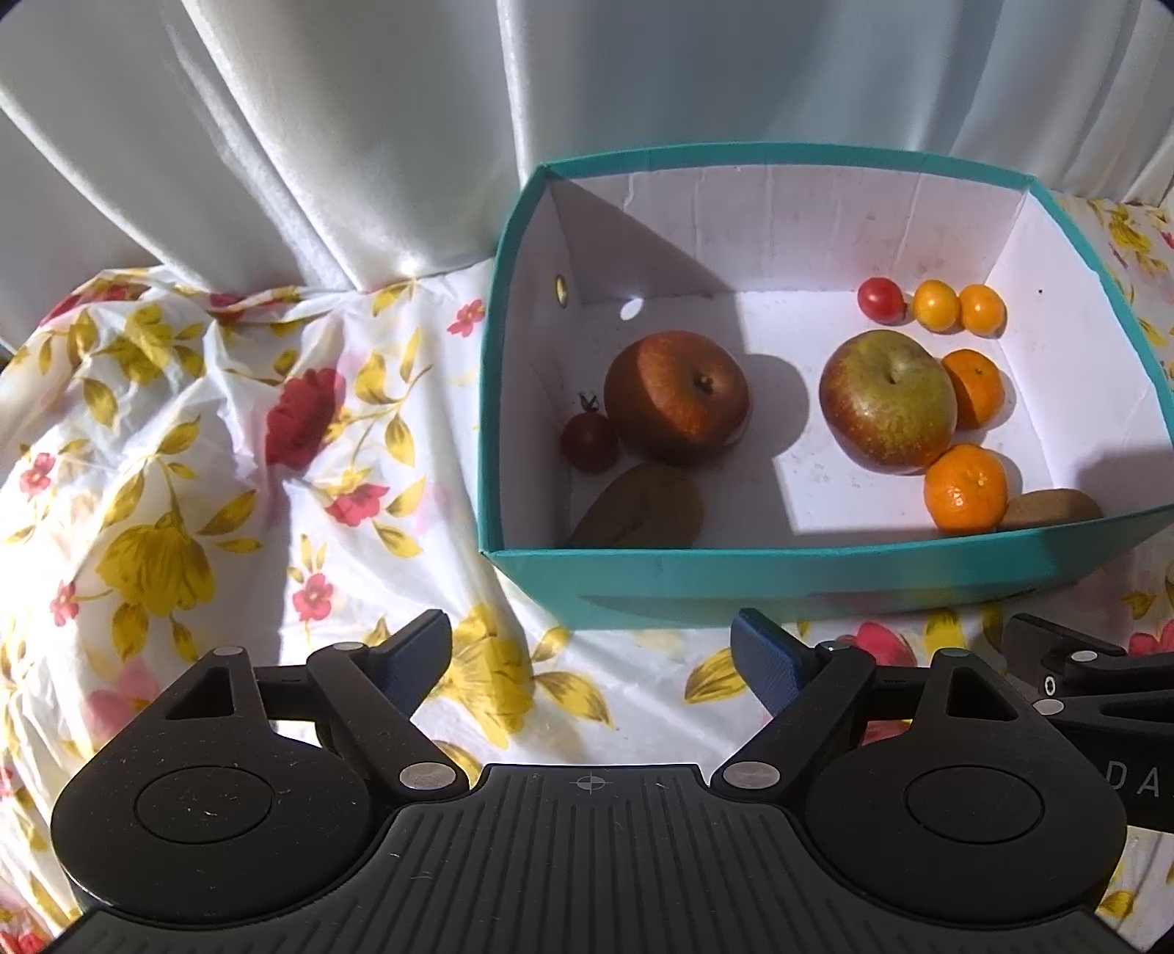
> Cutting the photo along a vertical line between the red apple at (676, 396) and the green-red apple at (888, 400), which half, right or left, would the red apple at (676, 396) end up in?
Left
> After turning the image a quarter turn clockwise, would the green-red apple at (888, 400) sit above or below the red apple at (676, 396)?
Below
